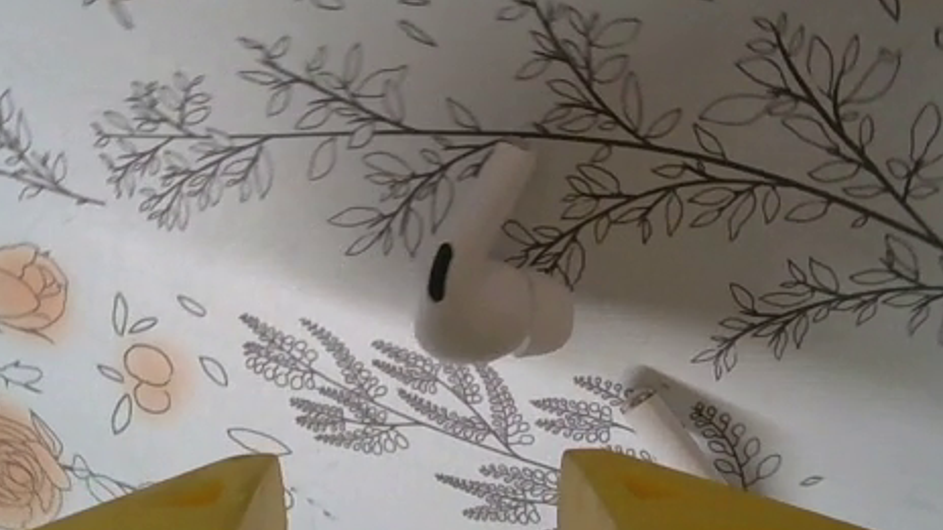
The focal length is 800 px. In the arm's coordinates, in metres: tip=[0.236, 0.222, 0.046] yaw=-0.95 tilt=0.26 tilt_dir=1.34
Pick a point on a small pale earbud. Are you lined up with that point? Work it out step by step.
Small pale earbud: pixel (490, 309)
Going straight down, the gripper lands at: (456, 358)
Error right in the image: about 0.006 m
Error up in the image: about 0.013 m
Image right, in the arm's axes = (cos(yaw), sin(yaw)) = (cos(-0.95), sin(-0.95)) = (0.582, -0.813)
Image up, in the arm's axes = (-sin(yaw), cos(yaw)) = (0.813, 0.582)
Move = error right * image right + error up * image up = 0.006 * (0.582, -0.813) + 0.013 * (0.813, 0.582) = (0.014, 0.003) m
Goal = tip + move = (0.236, 0.222) + (0.014, 0.003) = (0.250, 0.225) m
Length of the move = sqrt(0.014^2 + 0.003^2) = 0.014 m
Lined up (within 0.02 m)? 0.014 < 0.02, so yes
